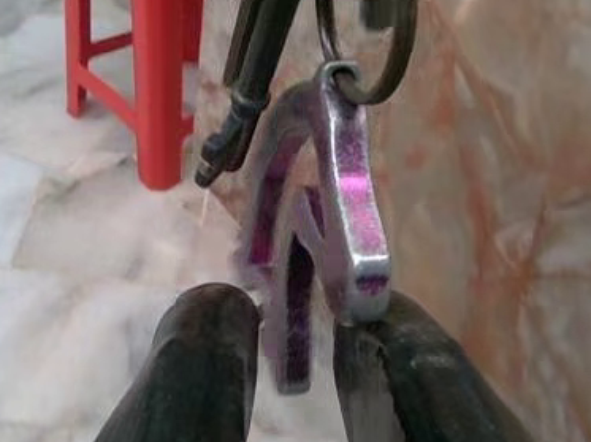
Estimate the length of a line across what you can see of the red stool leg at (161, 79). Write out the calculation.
Actual size ≈ 7.6 cm
Edge pixels: (136, 81), (182, 79)
Size in pixels = √((182 − 136)² + (81 − 79)²) = 46 px
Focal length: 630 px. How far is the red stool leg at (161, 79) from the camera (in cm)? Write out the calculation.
Depth = focal length × actual size ÷ size in pixels = 630 × 7.6 ÷ 46 = 104.1 cm
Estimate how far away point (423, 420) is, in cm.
6.5
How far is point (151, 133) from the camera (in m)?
1.12
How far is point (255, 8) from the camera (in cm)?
12.1
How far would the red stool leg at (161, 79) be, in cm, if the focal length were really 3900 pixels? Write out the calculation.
Depth = focal length × actual size ÷ size in pixels = 3900 × 7.6 ÷ 46 = 644.3 cm
